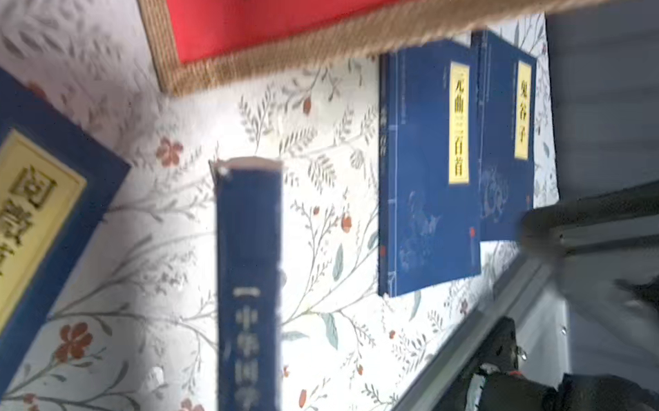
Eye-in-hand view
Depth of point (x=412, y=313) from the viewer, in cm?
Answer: Around 38.9 cm.
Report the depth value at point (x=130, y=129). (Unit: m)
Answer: It's 0.190 m away.
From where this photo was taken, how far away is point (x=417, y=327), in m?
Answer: Looks like 0.398 m.
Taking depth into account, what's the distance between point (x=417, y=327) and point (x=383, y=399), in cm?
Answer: 6.5 cm
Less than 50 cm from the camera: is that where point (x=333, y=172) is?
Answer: yes
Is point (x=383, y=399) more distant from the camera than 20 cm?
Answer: yes
